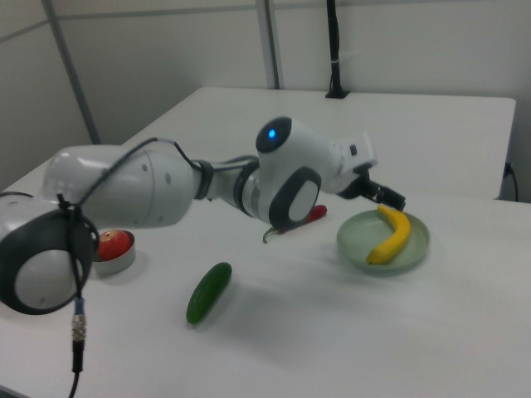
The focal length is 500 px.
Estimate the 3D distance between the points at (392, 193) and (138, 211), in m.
0.48
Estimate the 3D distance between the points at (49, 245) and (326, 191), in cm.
49.8
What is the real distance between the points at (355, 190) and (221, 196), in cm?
24.0
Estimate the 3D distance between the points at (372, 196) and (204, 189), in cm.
31.7
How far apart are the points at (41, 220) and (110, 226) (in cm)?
10.3
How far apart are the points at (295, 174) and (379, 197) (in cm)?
20.1
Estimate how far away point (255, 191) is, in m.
0.81
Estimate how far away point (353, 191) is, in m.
0.90
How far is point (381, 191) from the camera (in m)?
0.91
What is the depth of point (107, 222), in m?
0.62
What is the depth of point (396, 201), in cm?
93.7
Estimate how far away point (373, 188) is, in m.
0.93
